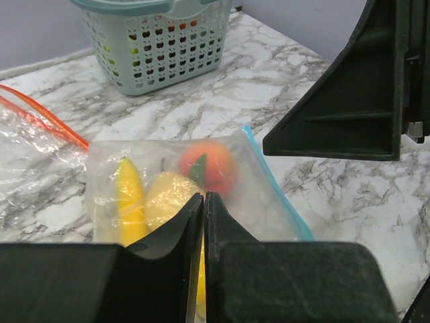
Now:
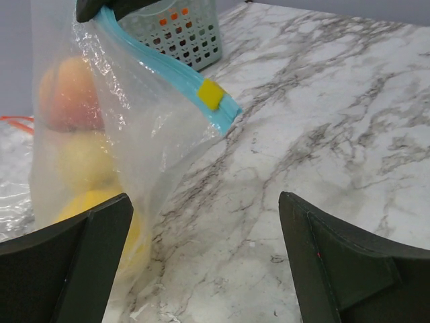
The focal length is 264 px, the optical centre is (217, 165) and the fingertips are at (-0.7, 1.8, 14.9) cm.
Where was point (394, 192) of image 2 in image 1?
[360, 228]
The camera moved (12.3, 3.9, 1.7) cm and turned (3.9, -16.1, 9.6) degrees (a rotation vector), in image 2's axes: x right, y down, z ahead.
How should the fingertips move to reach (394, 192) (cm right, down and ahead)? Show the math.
In image 1: (360, 228)
Lens distortion: small
Without the rotation = (360, 228) rotated by (-3.9, 16.1, -9.6) degrees = (495, 226)
Parallax in x = 495 - 394 = 101 px
Pixels from centre = 495 - 217 = 278 px
Depth = (focal length * move right - pixels from centre * move ahead) / parallax = (264 * 12.3 - 278 * 1.7) / 101 = (3247.2 - 472.6) / 101 = 2774.6 / 101 = 27.5 cm
Right of the camera ≈ 18.6 cm
Down from the camera ≈ 2.9 cm
Offset = (right, down, depth) - fingertips = (18.6, 2.9, 27.5) - (-0.7, 1.8, 14.9) = (19.3, 1.1, 12.6) cm
Is that point where the fingertips would close? no
